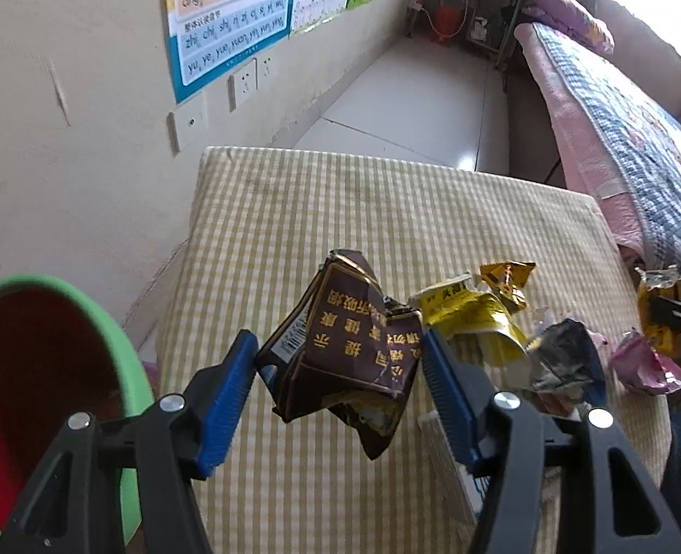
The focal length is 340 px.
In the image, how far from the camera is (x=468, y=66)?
5.457ft

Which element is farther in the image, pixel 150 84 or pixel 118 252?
pixel 118 252

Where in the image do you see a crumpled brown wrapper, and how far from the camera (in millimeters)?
(343, 351), 102 millimeters

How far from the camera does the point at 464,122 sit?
1278 mm

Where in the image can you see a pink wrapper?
(641, 373)

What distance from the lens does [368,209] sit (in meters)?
0.326

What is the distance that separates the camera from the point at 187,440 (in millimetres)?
67

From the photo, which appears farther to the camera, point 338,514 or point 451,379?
point 338,514

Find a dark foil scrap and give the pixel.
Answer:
(569, 356)

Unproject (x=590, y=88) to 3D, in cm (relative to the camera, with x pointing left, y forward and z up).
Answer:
(-72.6, 66.3, 52.3)

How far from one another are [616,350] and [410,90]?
4.667 feet

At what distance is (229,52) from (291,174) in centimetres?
40.0

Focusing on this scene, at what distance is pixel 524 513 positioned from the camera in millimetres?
42

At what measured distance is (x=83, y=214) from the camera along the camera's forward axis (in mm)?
380

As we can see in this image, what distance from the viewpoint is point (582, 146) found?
553mm

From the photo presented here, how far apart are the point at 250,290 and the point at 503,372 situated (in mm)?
223

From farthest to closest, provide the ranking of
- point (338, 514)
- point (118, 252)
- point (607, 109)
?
point (607, 109), point (118, 252), point (338, 514)

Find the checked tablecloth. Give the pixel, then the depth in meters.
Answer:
[343, 511], 0.191 meters

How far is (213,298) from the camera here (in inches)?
10.01

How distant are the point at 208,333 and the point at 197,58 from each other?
48.0 cm

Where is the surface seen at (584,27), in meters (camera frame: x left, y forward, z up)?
(-1.416, 1.152, 1.385)
